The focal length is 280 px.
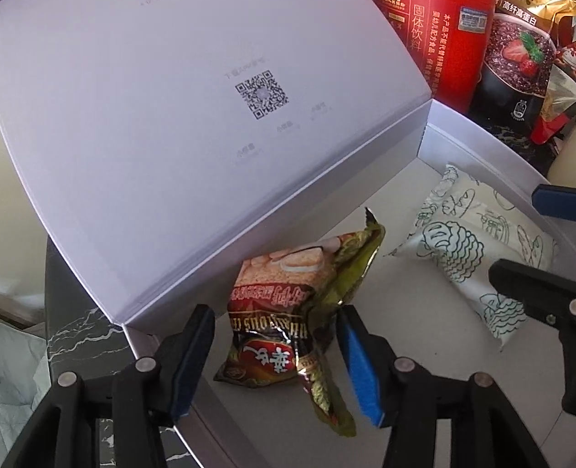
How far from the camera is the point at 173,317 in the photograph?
0.401 ft

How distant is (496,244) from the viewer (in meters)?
0.105

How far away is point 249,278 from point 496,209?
131 millimetres

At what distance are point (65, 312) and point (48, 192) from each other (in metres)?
0.145

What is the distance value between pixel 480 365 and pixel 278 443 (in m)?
0.121

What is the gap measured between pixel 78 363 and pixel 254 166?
0.191 m

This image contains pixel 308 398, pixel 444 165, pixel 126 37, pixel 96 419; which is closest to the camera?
pixel 96 419

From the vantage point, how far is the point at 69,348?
15.4 cm

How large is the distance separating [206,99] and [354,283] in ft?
0.330

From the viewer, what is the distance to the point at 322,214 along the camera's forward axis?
15.4 centimetres

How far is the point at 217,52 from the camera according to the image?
10.4 cm

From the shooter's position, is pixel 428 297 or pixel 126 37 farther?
pixel 428 297

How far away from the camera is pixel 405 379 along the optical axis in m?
0.068

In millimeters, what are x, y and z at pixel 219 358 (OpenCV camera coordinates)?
(-38, 70, 142)

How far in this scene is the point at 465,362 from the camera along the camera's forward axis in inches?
4.85

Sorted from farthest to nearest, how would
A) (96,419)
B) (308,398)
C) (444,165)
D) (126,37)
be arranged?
(444,165) → (308,398) → (126,37) → (96,419)

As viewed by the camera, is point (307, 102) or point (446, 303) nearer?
point (307, 102)

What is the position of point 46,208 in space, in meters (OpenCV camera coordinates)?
(-0.101, -0.011, 0.085)

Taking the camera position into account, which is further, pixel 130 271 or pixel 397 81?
pixel 397 81

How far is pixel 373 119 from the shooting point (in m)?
0.135

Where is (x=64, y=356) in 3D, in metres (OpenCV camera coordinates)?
(-0.174, 0.096, 0.151)

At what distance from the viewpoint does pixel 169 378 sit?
0.070 m

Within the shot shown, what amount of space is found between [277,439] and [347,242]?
107mm
